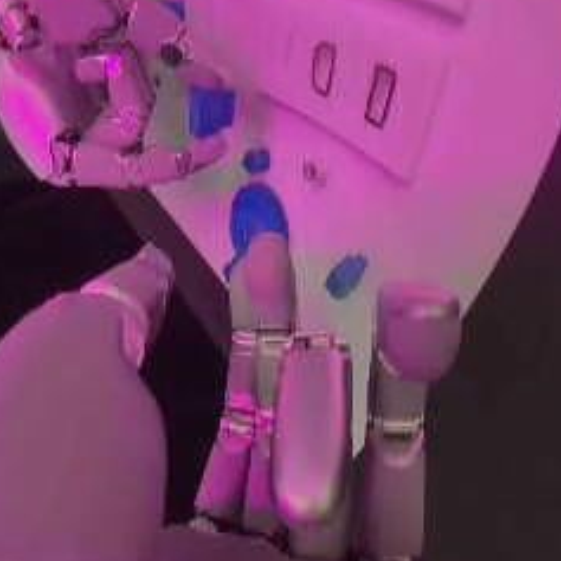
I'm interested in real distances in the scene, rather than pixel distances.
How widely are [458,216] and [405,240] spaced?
3.2 centimetres

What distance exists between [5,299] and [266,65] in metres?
0.92

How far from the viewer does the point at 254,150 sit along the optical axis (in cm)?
23.3

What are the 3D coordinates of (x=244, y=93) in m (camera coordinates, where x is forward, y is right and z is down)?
(0.232, -0.021, -0.114)

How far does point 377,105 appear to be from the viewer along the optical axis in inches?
6.19

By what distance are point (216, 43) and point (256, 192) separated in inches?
4.24

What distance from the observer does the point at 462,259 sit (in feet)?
0.50

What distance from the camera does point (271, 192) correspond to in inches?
9.40

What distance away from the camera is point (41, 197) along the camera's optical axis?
103.3cm

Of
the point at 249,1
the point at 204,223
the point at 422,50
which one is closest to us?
the point at 422,50

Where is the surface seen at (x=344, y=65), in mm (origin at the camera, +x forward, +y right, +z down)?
(162, 39, -92)

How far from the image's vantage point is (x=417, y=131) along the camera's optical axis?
0.15 m

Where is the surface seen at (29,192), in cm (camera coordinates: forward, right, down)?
(102.5, -99.9, -33.8)

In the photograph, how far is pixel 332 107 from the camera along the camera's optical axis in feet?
0.58

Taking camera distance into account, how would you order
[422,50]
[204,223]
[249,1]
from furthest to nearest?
[204,223], [249,1], [422,50]

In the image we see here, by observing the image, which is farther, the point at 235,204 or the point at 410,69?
the point at 235,204

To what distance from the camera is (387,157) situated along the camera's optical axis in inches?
6.38

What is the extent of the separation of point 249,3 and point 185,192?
188 mm

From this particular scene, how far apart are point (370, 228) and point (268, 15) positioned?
0.12 meters

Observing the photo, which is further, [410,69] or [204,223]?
[204,223]

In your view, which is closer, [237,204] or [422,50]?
[422,50]

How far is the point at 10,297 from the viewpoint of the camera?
693mm

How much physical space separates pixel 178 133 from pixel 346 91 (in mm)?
204
